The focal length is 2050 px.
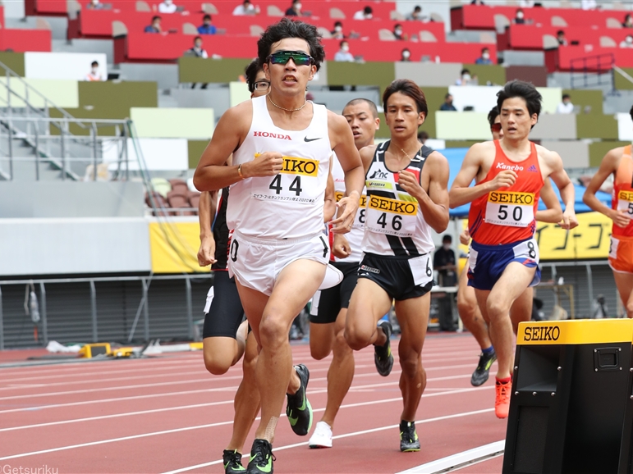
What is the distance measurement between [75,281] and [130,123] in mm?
3464

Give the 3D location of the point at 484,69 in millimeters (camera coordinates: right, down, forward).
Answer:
(4729, -4717, 57583)

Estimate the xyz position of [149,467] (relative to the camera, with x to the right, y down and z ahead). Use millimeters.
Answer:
(-989, 1360, 12112)

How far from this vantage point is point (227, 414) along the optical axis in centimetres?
1749

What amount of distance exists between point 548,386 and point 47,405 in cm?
1157

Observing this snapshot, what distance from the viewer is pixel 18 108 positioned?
44389 mm

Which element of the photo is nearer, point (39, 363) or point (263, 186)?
point (263, 186)

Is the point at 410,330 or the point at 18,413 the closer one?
the point at 410,330

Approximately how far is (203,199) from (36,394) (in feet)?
31.5

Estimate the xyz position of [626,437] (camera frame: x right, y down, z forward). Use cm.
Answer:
(121, 79, 804)

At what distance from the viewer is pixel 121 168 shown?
43509 millimetres

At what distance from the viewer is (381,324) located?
1498cm

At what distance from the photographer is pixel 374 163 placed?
547 inches

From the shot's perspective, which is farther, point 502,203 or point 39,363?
point 39,363

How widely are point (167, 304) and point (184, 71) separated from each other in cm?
1117

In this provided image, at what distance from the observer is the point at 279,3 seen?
208 feet

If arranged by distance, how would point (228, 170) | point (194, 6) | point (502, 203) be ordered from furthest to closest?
point (194, 6), point (502, 203), point (228, 170)

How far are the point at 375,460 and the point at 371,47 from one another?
46.3m

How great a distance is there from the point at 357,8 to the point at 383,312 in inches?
2096

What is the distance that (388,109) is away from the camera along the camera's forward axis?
13.6 meters

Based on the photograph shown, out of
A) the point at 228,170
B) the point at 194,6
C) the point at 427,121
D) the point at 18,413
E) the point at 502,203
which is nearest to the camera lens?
the point at 228,170

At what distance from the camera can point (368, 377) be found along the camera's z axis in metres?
24.0

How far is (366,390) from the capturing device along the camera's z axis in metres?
20.8
